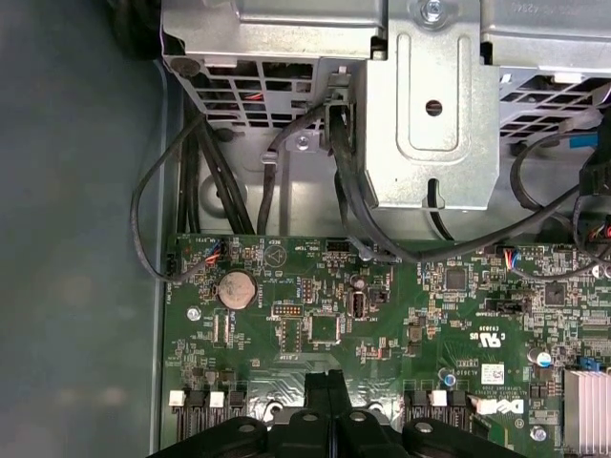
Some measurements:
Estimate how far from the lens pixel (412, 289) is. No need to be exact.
Roughly 0.21 meters.
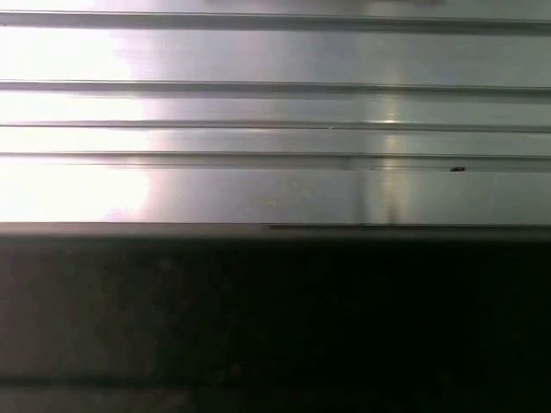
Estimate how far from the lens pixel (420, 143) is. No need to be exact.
Roughly 0.20 meters.
